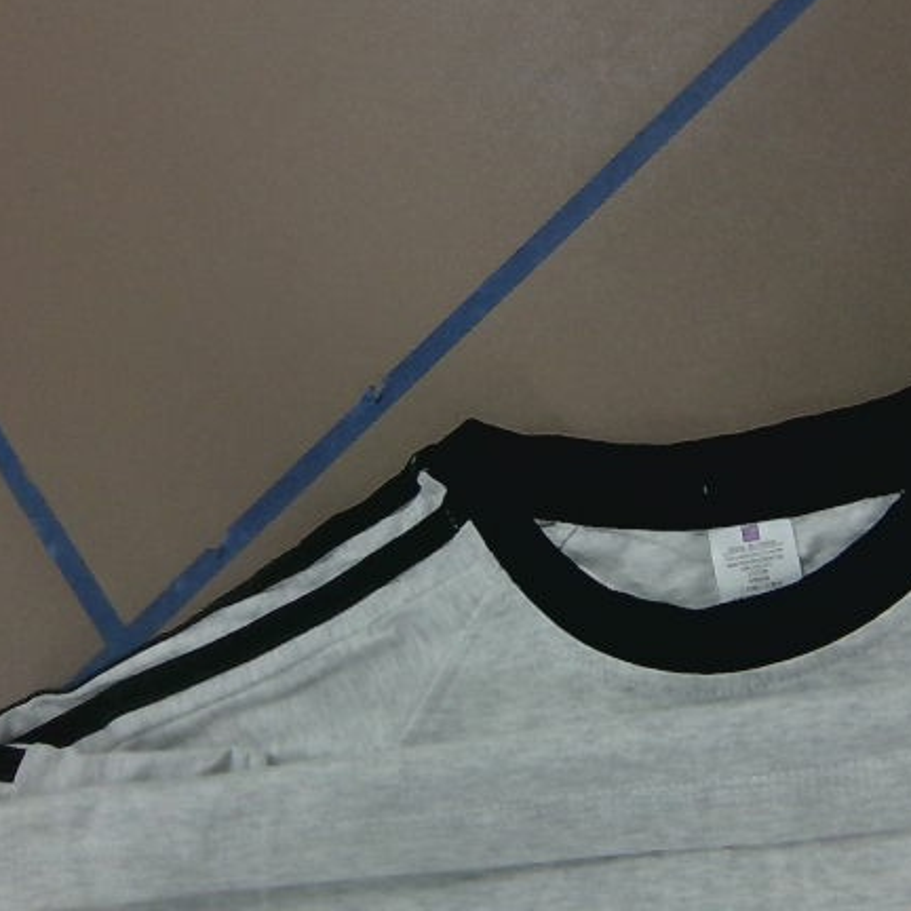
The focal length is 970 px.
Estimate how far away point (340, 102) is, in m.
0.377
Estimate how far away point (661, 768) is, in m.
0.292
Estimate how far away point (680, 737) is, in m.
0.293
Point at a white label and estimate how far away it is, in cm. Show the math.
Position in the image: (758, 561)
Opposite edges: (713, 566), (796, 550)
Span in the image = sqrt((796 - 713)^2 + (566 - 550)^2) = 85 px
Physical span ≈ 2.6 cm
Depth = focal length * physical span / span in the image = 970 * 2.6 / 85 = 29.7 cm
